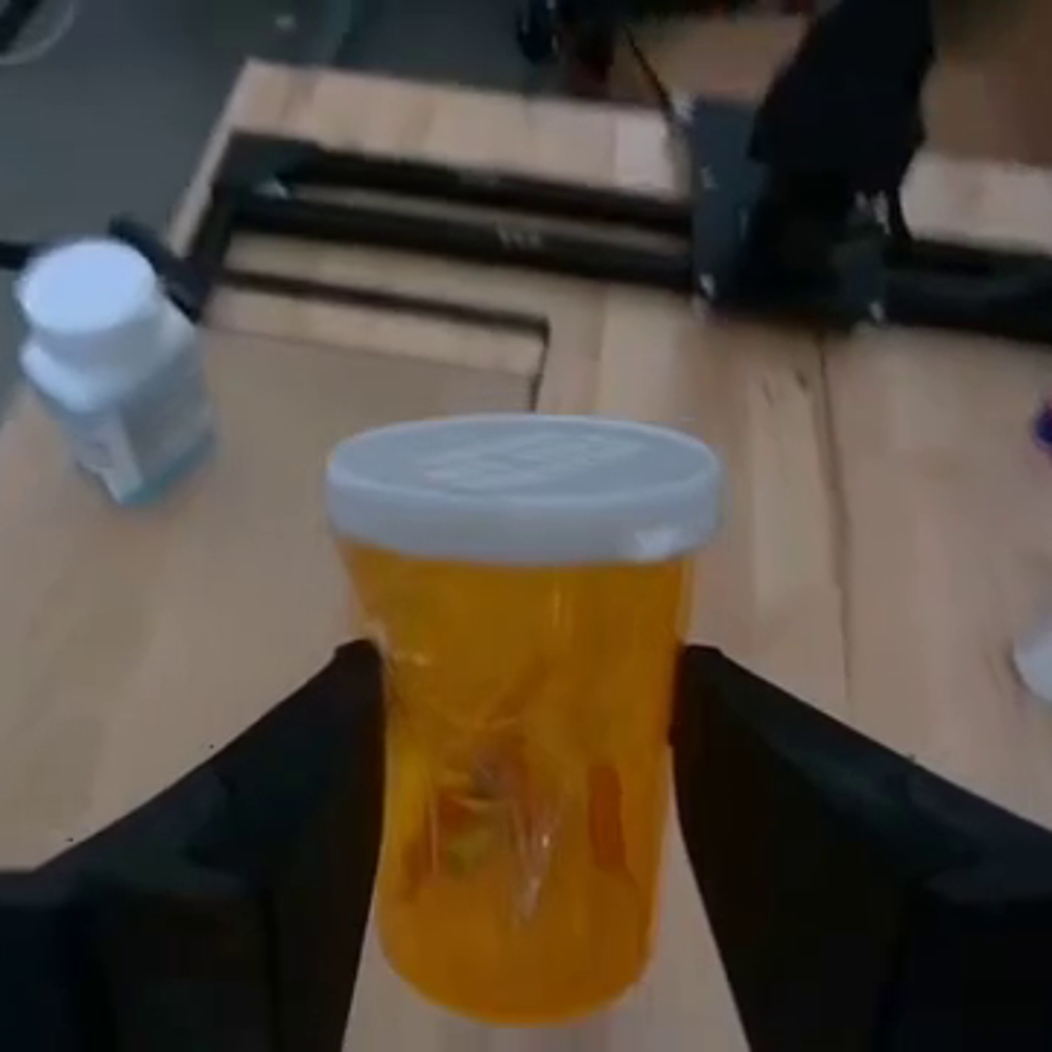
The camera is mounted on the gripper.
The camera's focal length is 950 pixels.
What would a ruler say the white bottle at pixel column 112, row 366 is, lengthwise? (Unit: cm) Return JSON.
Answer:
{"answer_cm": 9.1}
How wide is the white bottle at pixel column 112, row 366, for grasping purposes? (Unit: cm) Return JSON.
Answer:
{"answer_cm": 5.4}
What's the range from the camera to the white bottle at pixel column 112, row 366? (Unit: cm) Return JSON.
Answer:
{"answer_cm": 28.8}
